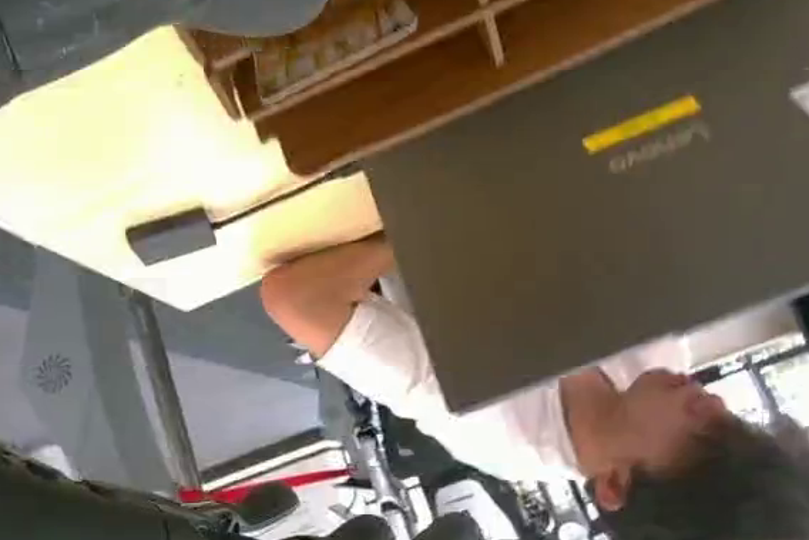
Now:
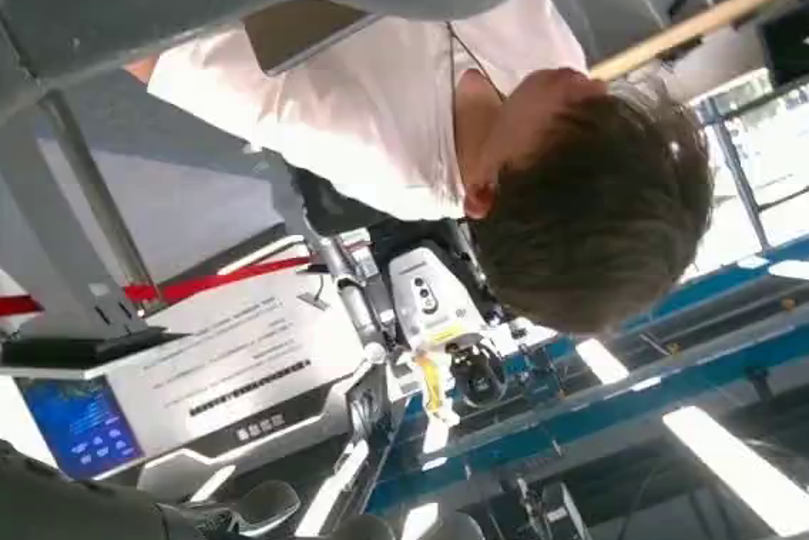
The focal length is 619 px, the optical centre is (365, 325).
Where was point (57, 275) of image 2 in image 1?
[125, 479]
